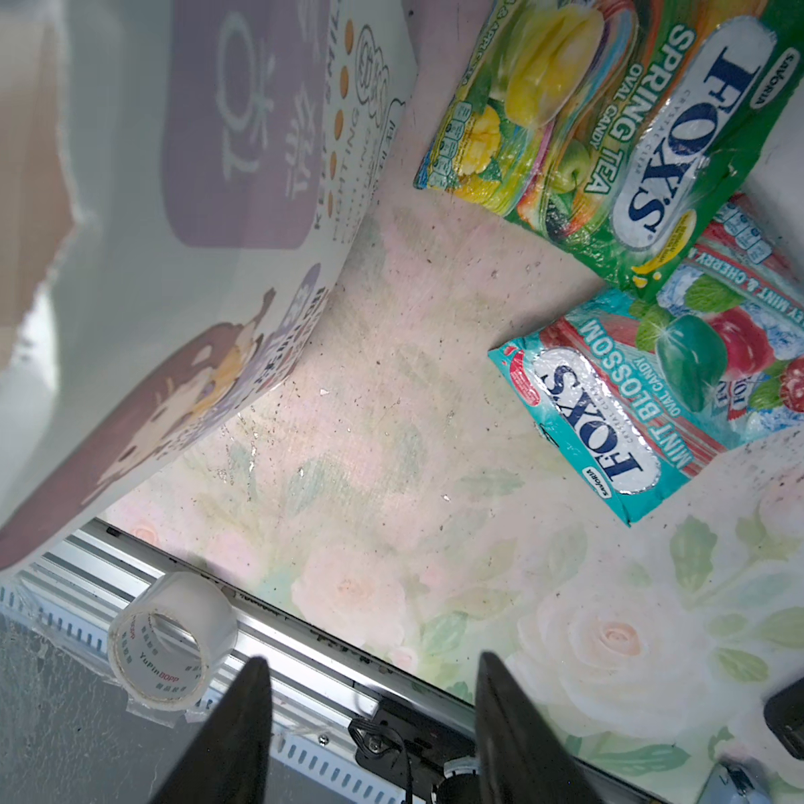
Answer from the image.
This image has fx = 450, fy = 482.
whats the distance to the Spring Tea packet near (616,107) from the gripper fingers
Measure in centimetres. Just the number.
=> 25.9
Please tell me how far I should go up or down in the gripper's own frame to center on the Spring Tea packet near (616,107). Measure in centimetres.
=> up 11.6
